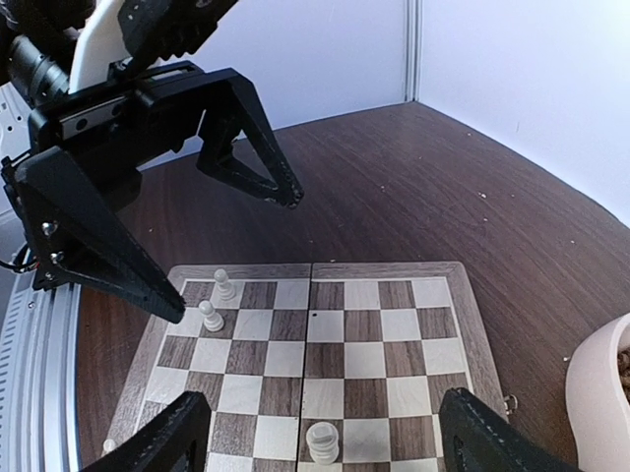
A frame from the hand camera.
In the pointing direction, the distance still to close between the jaws and the corner pawn at 213,320 is 0.139 m.
Depth-wise, along the approach, the checkered wooden board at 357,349 lies in front of the fingers by 0.120 m.
Aligning the TCP with the checkered wooden board requires a shift to the right.
The left/right displacement of the corner pawn at 213,320 relative to the tool tip is 0.087 m left.
